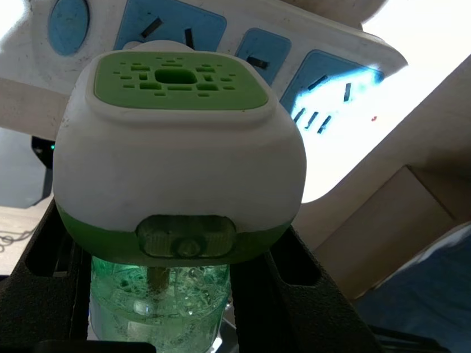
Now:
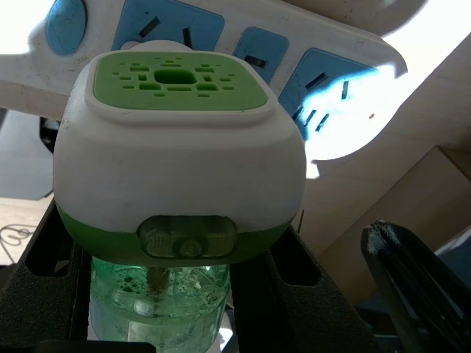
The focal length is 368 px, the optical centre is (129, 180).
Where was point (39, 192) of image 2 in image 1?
[26, 200]
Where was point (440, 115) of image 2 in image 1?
[409, 137]
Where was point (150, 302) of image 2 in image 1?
moved
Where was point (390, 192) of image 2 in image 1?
[363, 207]
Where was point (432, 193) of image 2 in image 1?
[401, 209]
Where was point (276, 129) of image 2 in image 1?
on the gripper
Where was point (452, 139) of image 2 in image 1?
[420, 159]
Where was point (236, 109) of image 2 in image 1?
on the gripper
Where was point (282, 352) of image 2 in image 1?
on the gripper
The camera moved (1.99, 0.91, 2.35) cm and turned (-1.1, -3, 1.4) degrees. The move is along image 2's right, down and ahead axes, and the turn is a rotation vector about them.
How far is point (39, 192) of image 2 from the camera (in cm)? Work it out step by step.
Same point in image 1: (26, 200)
Lens distortion: small
Corrected for the turn = (26, 200) rotated by (1.1, 3, -1.4) degrees = (47, 195)
Parallax in x = 47 - 39 = 8 px, too small to triangulate
Depth: about 98.4 cm
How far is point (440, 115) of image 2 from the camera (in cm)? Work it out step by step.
Same point in image 1: (409, 137)
Lens distortion: small
Corrected for the turn = (409, 137) rotated by (1.1, 3, -1.4) degrees = (440, 120)
Parallax in y = 120 - 115 = 5 px, too small to triangulate
Depth: about 94.8 cm
